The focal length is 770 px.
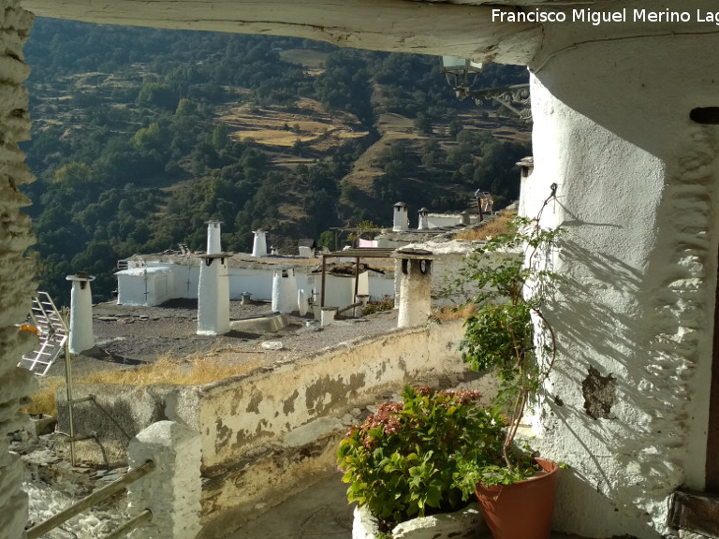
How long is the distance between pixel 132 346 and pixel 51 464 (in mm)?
11141

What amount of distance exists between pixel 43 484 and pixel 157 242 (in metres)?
51.5

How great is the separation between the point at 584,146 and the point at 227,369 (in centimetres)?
474

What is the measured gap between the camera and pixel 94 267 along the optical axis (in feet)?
178

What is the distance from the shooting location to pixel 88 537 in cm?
646

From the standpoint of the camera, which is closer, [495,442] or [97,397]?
[495,442]

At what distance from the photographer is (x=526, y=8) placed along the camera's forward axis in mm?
4066

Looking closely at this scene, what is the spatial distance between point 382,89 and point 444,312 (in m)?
69.8

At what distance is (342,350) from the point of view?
6.51 metres

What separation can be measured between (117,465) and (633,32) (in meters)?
5.42

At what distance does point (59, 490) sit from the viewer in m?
6.88

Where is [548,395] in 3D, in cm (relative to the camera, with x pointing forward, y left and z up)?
(429, -106, -71)

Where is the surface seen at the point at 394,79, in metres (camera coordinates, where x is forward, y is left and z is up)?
(79.11, -3.62, 19.66)

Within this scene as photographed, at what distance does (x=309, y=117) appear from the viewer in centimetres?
7602

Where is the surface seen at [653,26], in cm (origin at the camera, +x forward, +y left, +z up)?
(377, -145, 120)

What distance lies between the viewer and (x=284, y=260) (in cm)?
2737

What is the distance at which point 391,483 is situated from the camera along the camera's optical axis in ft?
13.3

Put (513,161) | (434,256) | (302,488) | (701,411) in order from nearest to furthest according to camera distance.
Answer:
1. (701,411)
2. (302,488)
3. (434,256)
4. (513,161)

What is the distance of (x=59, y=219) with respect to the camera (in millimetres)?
62965

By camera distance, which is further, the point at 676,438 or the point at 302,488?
the point at 302,488

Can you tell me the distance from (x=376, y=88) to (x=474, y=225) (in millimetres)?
60735

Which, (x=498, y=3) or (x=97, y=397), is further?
(x=97, y=397)

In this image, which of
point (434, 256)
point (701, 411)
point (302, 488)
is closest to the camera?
point (701, 411)
